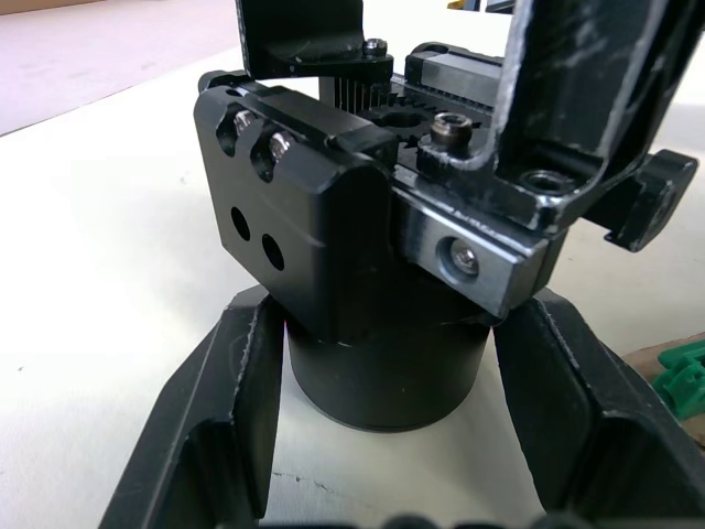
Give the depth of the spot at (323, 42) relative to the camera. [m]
around 0.083 meters
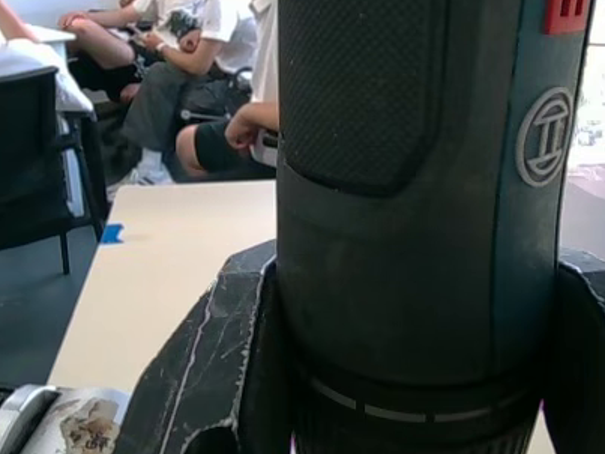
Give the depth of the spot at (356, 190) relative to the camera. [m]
around 0.062 meters
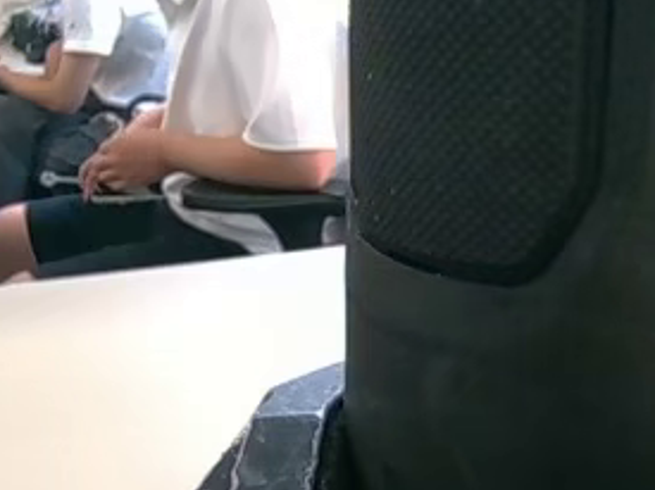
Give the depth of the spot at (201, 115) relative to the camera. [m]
around 1.315 meters
